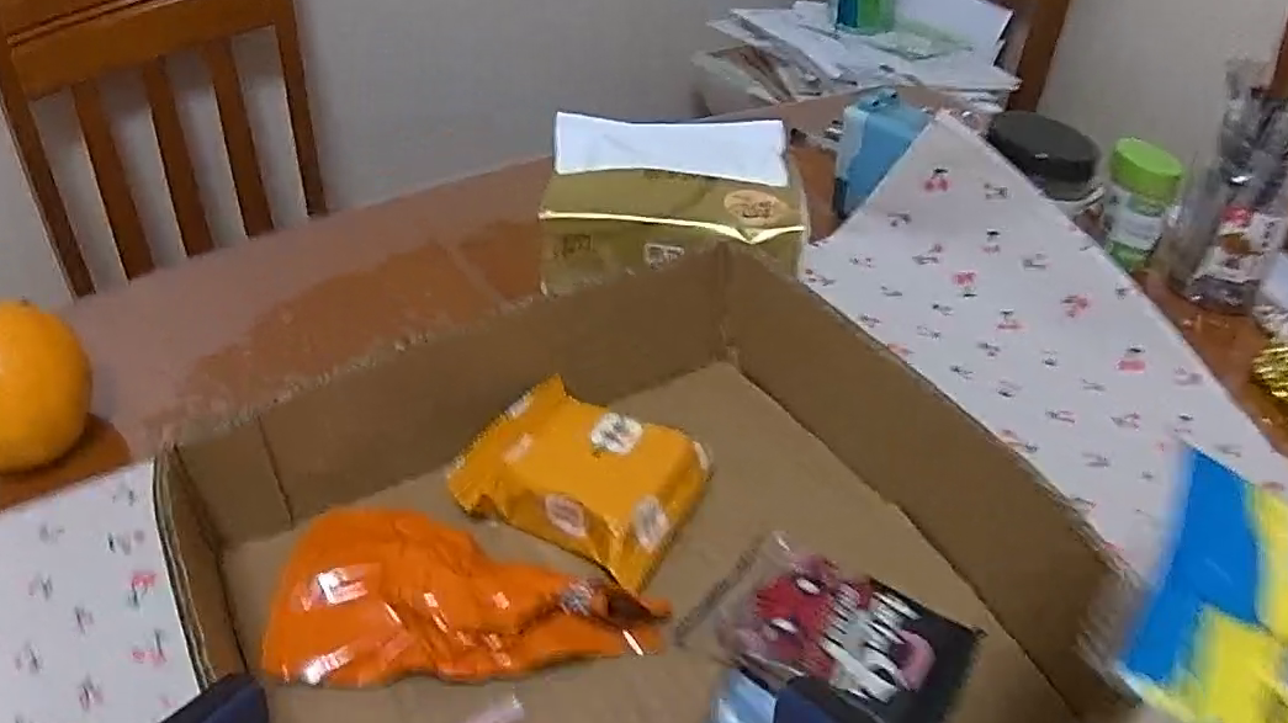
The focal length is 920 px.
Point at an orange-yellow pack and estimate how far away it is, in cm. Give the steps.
Position in the image: (582, 482)
Edge pixels: (484, 429), (684, 524)
Size in the image = √((684 - 484)² + (524 - 429)²) = 221 px
Actual size ≈ 8.2 cm
Distance from the camera = focal length × actual size / size in the image = 920 × 8.2 / 221 = 34.1 cm
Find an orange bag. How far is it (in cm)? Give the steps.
Position in the image: (409, 618)
Edge pixels: (270, 593), (667, 610)
Size in the image = √((667 - 270)² + (610 - 593)²) = 397 px
Actual size ≈ 13.6 cm
Distance from the camera = focal length × actual size / size in the image = 920 × 13.6 / 397 = 31.5 cm
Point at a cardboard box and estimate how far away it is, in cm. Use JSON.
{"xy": [965, 434], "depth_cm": 28.4}
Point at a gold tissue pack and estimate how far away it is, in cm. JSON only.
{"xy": [668, 223], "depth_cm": 42.0}
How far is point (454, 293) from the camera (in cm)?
49.1
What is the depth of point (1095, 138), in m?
1.083
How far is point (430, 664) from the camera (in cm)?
29.0
